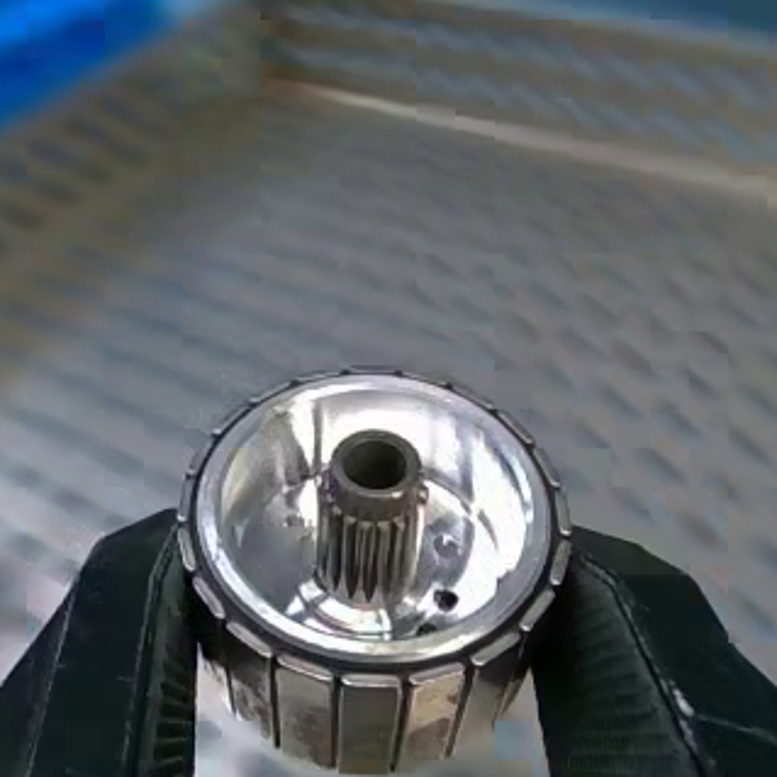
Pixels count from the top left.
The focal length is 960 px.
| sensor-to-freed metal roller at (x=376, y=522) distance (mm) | 84 |
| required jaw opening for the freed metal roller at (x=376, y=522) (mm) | 33 |
